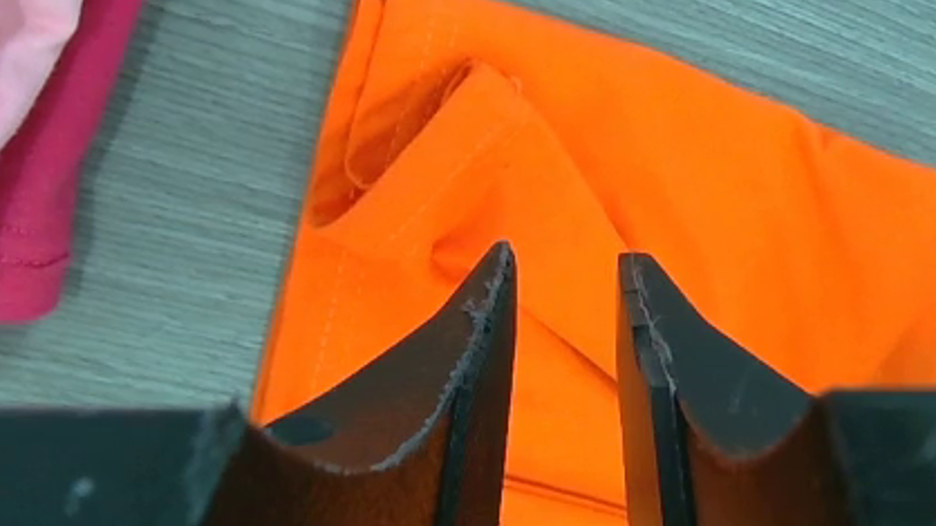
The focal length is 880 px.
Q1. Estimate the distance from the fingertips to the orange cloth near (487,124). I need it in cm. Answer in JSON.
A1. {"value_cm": 7.8}

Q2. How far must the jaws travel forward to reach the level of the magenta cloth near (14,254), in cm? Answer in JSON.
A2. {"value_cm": 2.4}

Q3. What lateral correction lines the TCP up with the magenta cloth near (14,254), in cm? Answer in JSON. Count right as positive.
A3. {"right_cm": -12.0}

